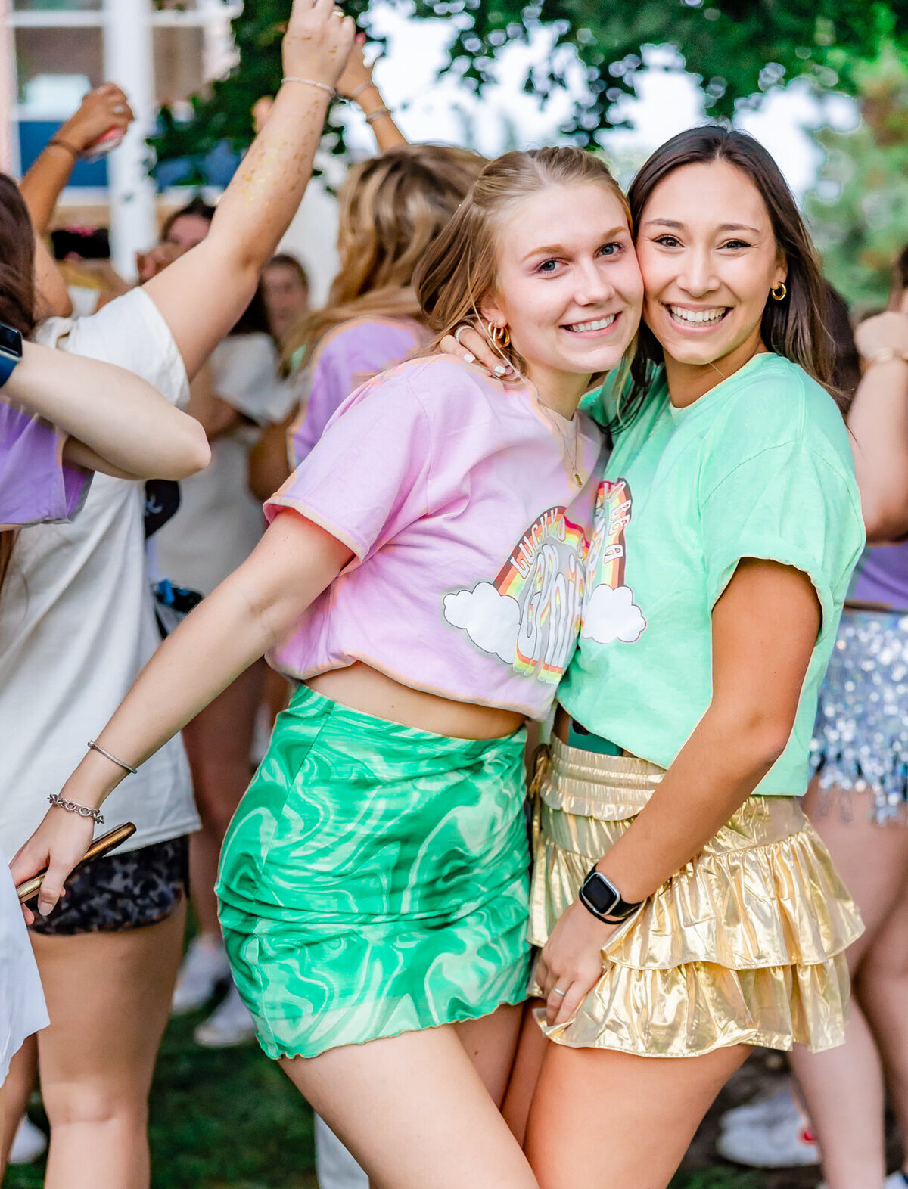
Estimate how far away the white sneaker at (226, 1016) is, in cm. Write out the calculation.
Opposite edges: (238, 990), (197, 1043)
Actual span across the line of sight ≈ 18.5 cm
Apparent span = √((238 - 197)² + (1043 - 990)²) = 67 px
Focal length ≈ 1230 px
Distance = focal length · actual span / apparent span = 1230 · 18.5 / 67 = 339.6 cm
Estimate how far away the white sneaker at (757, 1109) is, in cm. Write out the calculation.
Opposite edges: (721, 1120), (801, 1115)
Actual span across the line of sight ≈ 19.5 cm
Apparent span = √((801 - 721)² + (1120 - 1115)²) = 80 px
Distance = focal length · actual span / apparent span = 1230 · 19.5 / 80 = 299.8 cm
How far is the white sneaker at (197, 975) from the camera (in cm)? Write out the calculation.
Opposite edges: (211, 937), (180, 1015)
Actual span across the line of sight ≈ 24.9 cm
Apparent span = √((211 - 180)² + (1015 - 937)²) = 84 px
Distance = focal length · actual span / apparent span = 1230 · 24.9 / 84 = 364.6 cm
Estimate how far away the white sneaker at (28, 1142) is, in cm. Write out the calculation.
Opposite edges: (26, 1113), (10, 1163)
Actual span across the line of sight ≈ 12.2 cm
Apparent span = √((26 - 10)² + (1163 - 1113)²) = 52 px
Distance = focal length · actual span / apparent span = 1230 · 12.2 / 52 = 288.6 cm
